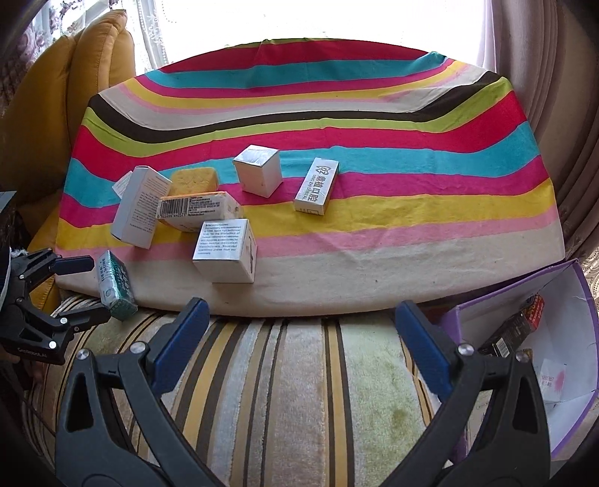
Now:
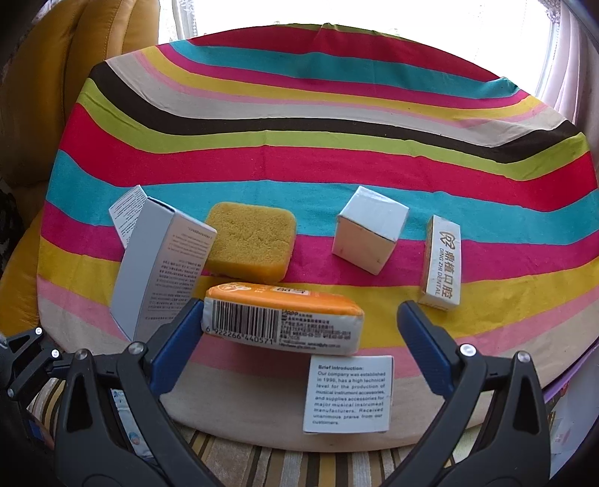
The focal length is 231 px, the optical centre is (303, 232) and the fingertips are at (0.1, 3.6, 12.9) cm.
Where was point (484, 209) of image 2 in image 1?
[380, 153]
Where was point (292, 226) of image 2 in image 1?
[212, 174]
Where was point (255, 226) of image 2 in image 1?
[193, 177]
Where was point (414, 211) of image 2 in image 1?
[308, 160]
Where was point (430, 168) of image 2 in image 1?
[334, 133]
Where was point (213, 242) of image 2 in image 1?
[170, 187]
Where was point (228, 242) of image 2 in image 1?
[178, 187]
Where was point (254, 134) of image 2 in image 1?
[207, 134]
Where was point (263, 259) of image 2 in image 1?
[194, 190]
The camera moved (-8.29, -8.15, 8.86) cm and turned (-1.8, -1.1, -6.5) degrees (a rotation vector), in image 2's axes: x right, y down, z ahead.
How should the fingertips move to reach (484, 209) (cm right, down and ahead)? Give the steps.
Match in image 1: (380, 153)
Lens distortion: too large to triangulate
Estimated depth: about 20.6 cm
Right of the camera: about 21.0 cm
Down from the camera: about -2.6 cm
From the fingertips = (right, down, depth) - fingertips = (21.0, -2.6, 20.6) - (0.1, 3.6, 12.9) = (20.9, -6.2, 7.7) cm
Would closing now pinch that exact spot? no
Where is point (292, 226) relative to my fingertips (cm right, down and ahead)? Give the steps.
Match in image 1: (212, 174)
Lens distortion: too large to triangulate
Estimated depth: about 15.4 cm
Right of the camera = (x - centre x) * depth / focal length = (292 - 303) * 15.4 / 231 = -0.7 cm
Down from the camera = (y - centre y) * depth / focal length = (226 - 232) * 15.4 / 231 = -0.4 cm
From the fingertips = (right, down, depth) - fingertips = (-0.7, -0.4, 15.4) - (0.1, 3.6, 12.9) = (-0.8, -4.0, 2.5) cm
Would closing now pinch that exact spot? no
